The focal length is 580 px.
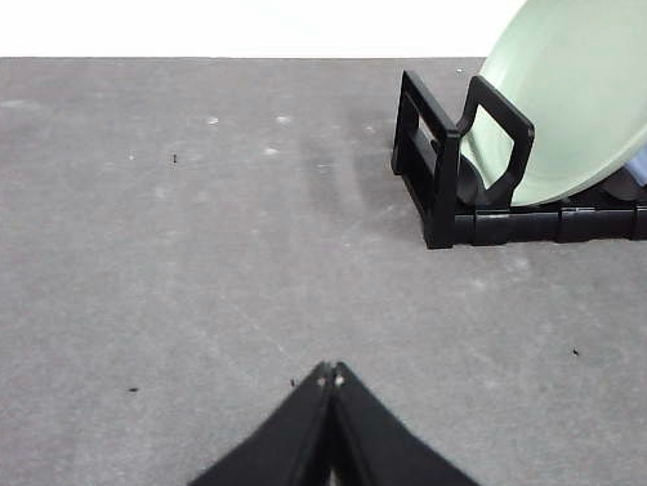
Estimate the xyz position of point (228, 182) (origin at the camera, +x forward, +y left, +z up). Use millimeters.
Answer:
(435, 70, 45)

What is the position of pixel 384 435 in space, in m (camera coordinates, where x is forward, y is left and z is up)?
(0.093, -0.010, -0.031)

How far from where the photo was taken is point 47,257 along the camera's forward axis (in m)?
0.35

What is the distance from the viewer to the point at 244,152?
479mm

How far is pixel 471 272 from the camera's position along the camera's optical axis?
0.35 m

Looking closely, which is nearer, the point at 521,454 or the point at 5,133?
the point at 521,454

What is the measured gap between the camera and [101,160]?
1.492 feet

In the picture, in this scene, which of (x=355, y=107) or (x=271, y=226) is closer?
(x=271, y=226)

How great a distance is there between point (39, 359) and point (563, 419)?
0.24 metres

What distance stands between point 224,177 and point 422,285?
182 millimetres

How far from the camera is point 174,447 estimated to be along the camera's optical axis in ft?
0.78

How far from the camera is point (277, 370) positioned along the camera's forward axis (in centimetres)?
27.7

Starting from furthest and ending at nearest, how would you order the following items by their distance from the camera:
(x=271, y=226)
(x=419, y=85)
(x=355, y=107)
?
(x=355, y=107) > (x=419, y=85) > (x=271, y=226)

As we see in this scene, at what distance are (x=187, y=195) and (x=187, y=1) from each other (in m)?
0.34

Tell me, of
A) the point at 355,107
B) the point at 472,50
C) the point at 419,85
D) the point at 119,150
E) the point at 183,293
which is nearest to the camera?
the point at 183,293

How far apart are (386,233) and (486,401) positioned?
0.15 m

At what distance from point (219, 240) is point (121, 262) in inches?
2.35

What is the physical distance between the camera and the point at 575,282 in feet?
1.14

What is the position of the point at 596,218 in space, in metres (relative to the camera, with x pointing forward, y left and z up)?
(0.378, -0.176, 0.016)

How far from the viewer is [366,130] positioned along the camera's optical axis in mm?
527

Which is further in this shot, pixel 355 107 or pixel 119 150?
pixel 355 107

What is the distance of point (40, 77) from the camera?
609mm

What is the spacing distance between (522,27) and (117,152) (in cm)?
32.5
